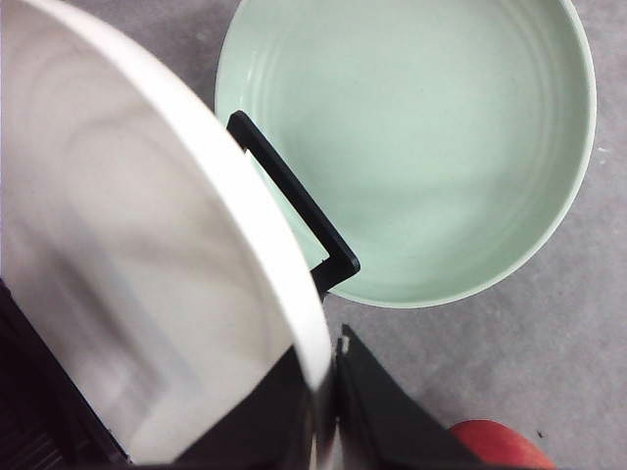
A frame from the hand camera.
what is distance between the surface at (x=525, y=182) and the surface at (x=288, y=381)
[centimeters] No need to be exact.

Approx. 18 centimeters

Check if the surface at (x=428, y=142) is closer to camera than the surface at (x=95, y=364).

No

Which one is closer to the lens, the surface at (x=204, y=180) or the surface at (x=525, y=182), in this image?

The surface at (x=204, y=180)

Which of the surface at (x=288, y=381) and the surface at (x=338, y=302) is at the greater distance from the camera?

The surface at (x=338, y=302)

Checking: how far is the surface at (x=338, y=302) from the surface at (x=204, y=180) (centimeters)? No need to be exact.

Approx. 19 centimeters

